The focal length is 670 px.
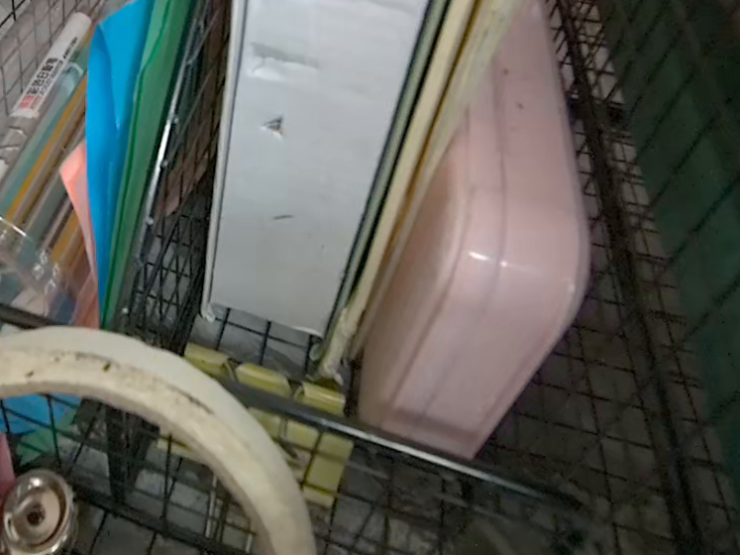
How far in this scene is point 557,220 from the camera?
0.502ft

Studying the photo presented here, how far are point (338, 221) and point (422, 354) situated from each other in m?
0.034

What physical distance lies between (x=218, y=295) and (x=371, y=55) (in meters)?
0.084

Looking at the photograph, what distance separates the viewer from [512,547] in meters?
0.085

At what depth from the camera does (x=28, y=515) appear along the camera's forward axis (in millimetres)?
151

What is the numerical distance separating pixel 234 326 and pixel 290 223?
0.042m

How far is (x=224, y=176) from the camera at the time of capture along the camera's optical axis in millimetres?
163

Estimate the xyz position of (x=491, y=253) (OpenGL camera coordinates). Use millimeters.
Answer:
(22, 5, -149)

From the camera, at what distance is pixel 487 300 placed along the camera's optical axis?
5.91 inches

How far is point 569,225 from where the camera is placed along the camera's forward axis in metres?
0.153

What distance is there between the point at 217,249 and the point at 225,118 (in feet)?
0.134

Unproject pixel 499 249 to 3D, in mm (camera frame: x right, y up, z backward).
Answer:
(23, 6, -149)

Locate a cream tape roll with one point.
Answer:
(86, 356)

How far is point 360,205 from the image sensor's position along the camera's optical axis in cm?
16.4

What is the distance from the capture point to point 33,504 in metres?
0.152
